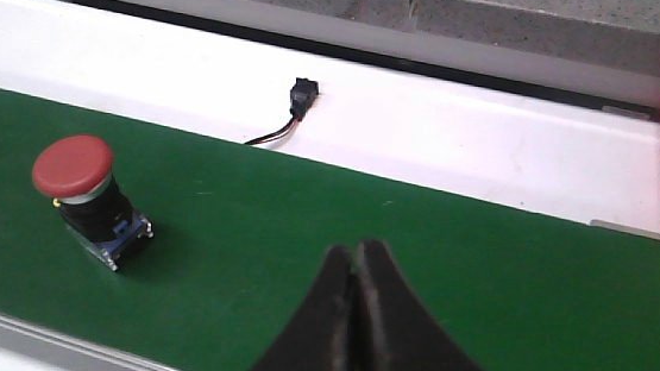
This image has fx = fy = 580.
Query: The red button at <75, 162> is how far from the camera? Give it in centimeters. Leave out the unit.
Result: 27.4
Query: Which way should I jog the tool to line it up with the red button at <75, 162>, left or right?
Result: left
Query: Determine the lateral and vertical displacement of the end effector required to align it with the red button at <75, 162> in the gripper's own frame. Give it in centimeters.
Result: left: 13.2; down: 3.9
